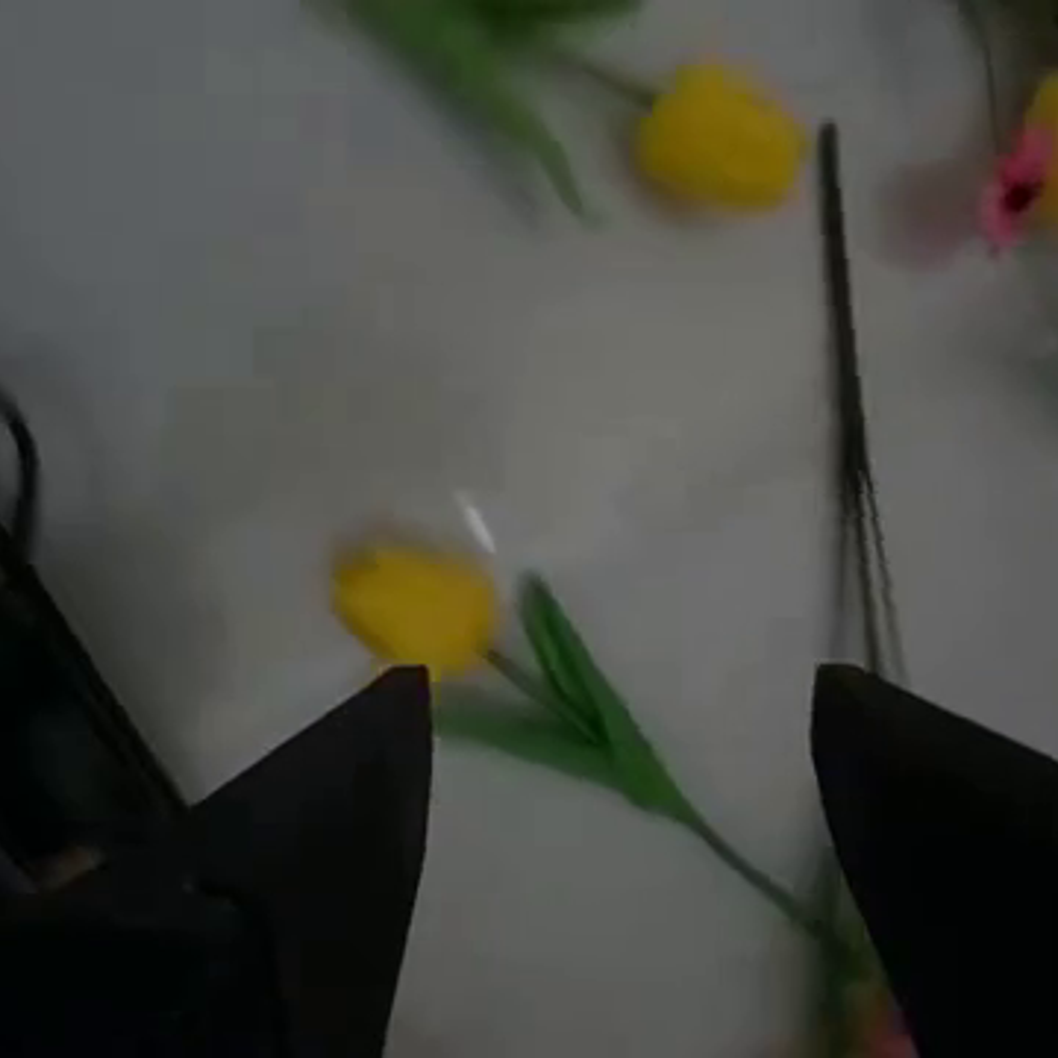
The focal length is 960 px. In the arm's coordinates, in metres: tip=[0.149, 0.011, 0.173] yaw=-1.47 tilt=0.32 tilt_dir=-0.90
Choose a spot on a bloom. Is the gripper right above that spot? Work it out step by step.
Bloom: pixel (412, 598)
Spot straight below the gripper: (411, 496)
Gap right in the picture: about -0.004 m
Gap up in the picture: about -0.026 m
Picture right, in the arm's axes = (cos(yaw), sin(yaw)) = (cos(-1.47), sin(-1.47)) = (0.101, -0.995)
Picture up, in the arm's axes = (-sin(yaw), cos(yaw)) = (0.995, 0.101)
Move = gap right * picture right + gap up * picture up = -0.004 * (0.101, -0.995) + (-0.026) * (0.995, 0.101) = (-0.026, 0.001) m
Goal = tip + move = (0.149, 0.011) + (-0.026, 0.001) = (0.123, 0.012) m
Length of the move = sqrt((-0.026)^2 + 0.001^2) = 0.026 m
Lined up (within 0.02 m)? 0.026 >= 0.02, so no
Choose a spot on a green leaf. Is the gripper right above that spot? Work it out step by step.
Green leaf: pixel (577, 677)
Spot straight below the gripper: (411, 496)
Gap right in the picture: about 0.052 m
Gap up in the picture: about -0.062 m
Picture right, in the arm's axes = (cos(yaw), sin(yaw)) = (cos(-1.47), sin(-1.47)) = (0.101, -0.995)
Picture up, in the arm's axes = (-sin(yaw), cos(yaw)) = (0.995, 0.101)
Move = gap right * picture right + gap up * picture up = 0.052 * (0.101, -0.995) + (-0.062) * (0.995, 0.101) = (-0.056, -0.058) m
Goal = tip + move = (0.149, 0.011) + (-0.056, -0.058) = (0.093, -0.047) m
Length of the move = sqrt((-0.056)^2 + (-0.058)^2) = 0.081 m
Lined up (within 0.02 m)? 0.081 >= 0.02, so no
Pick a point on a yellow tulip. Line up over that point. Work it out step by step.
Yellow tulip: pixel (721, 142)
Spot straight below the gripper: (411, 496)
Gap right in the picture: about 0.084 m
Gap up in the picture: about 0.099 m
Picture right, in the arm's axes = (cos(yaw), sin(yaw)) = (cos(-1.47), sin(-1.47)) = (0.101, -0.995)
Picture up, in the arm's axes = (-sin(yaw), cos(yaw)) = (0.995, 0.101)
Move = gap right * picture right + gap up * picture up = 0.084 * (0.101, -0.995) + 0.099 * (0.995, 0.101) = (0.107, -0.074) m
Goal = tip + move = (0.149, 0.011) + (0.107, -0.074) = (0.256, -0.063) m
Length of the move = sqrt(0.107^2 + (-0.074)^2) = 0.130 m
Lined up already (within 0.02 m)? 0.130 >= 0.02, so no
